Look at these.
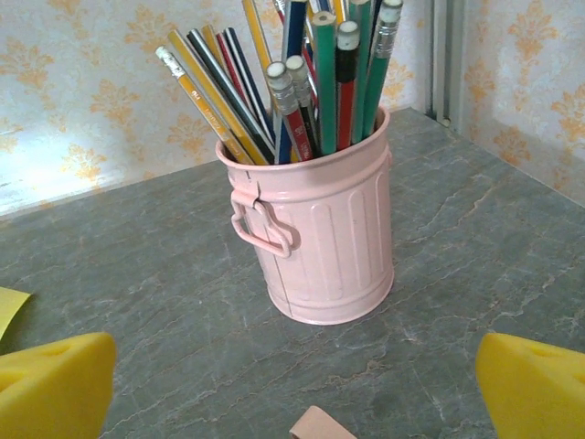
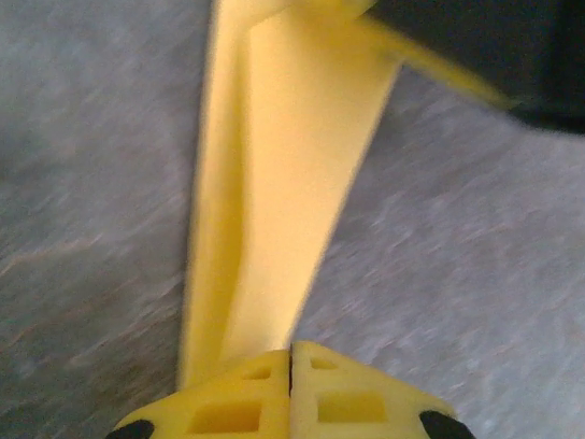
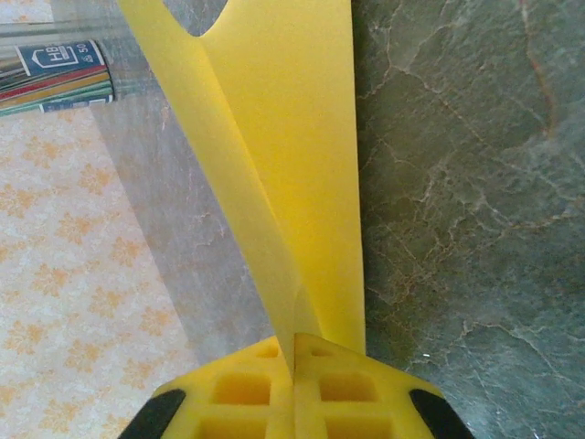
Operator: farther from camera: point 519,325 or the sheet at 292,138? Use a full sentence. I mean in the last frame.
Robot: Between point 519,325 and the sheet at 292,138, the object deeper in the scene is the sheet at 292,138.
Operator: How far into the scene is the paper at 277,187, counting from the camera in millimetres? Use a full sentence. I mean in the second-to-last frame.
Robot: From where the picture was taken, the paper at 277,187 is about 109 mm away.
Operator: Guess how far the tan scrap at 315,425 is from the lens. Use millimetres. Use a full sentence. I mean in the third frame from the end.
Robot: The scene depth at the tan scrap at 315,425 is 157 mm.
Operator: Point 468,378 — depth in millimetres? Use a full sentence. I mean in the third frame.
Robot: The distance from the camera to point 468,378 is 115 mm.
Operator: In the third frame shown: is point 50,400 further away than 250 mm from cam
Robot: yes
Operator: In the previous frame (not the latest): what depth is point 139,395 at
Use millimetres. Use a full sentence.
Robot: In camera coordinates, point 139,395 has a depth of 91 mm.
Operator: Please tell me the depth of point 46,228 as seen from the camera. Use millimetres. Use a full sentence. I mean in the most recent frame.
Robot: The depth of point 46,228 is 597 mm.
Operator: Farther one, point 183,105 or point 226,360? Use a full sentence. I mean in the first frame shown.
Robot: Between point 183,105 and point 226,360, the more distant from the lens is point 183,105.
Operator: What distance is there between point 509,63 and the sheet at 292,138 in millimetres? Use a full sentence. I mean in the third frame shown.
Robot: The vector from point 509,63 to the sheet at 292,138 has a length of 67 mm.
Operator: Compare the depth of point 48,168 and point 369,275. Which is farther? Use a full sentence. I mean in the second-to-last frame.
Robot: Looking at point 48,168 and point 369,275, the one further back is point 369,275.
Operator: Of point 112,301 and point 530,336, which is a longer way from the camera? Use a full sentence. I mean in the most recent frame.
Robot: Between point 112,301 and point 530,336, the object deeper in the scene is point 112,301.
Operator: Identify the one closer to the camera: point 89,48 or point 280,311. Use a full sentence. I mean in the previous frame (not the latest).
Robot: Between point 89,48 and point 280,311, the one more in the foreground is point 89,48.
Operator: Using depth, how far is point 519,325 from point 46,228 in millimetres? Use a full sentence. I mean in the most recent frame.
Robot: Taking depth into account, point 519,325 and point 46,228 are 695 mm apart.
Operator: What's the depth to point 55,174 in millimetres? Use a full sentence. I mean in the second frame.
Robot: By my estimate, point 55,174 is 80 mm from the camera.
